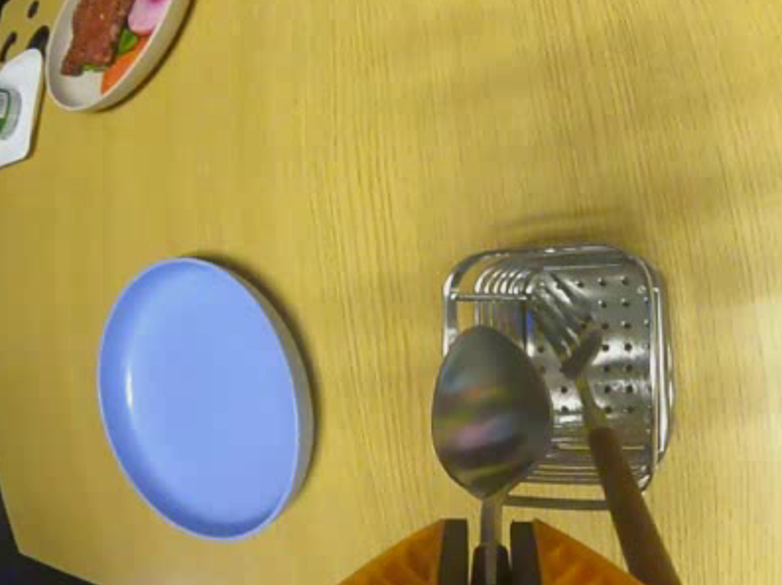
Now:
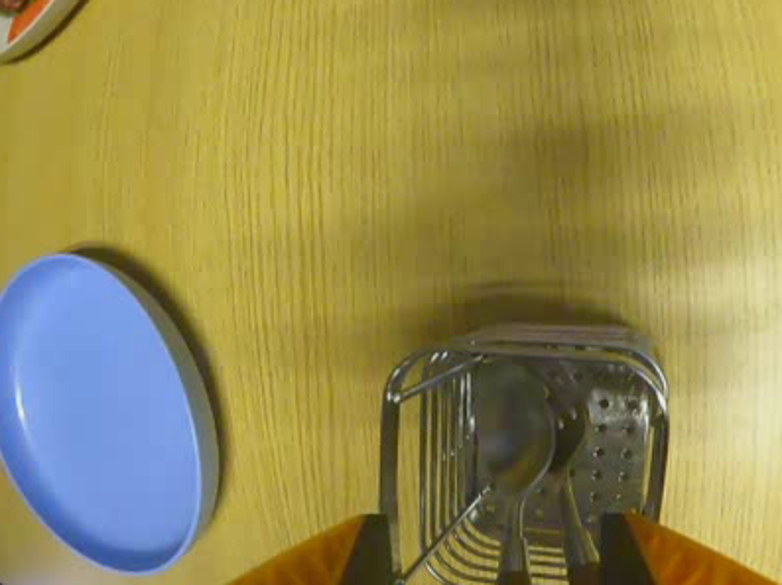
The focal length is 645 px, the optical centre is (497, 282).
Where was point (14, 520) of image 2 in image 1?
[118, 514]
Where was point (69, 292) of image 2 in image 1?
[181, 290]
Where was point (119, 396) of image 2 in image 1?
[224, 381]
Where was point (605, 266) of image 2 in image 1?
[631, 241]
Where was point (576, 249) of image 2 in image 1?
[603, 227]
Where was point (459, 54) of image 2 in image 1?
[489, 72]
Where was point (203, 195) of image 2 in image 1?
[292, 204]
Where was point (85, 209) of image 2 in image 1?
[188, 226]
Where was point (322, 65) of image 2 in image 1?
[381, 91]
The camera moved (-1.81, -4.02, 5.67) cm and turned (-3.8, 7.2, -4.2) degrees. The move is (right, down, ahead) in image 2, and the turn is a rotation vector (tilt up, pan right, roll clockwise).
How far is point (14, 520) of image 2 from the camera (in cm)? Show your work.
Match in image 1: (118, 514)
Lens distortion: too large to triangulate
Estimated depth ≈ 36.8 cm
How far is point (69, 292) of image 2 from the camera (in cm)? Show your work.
Match in image 1: (181, 290)
Lens distortion: too large to triangulate
Estimated depth ≈ 32.0 cm
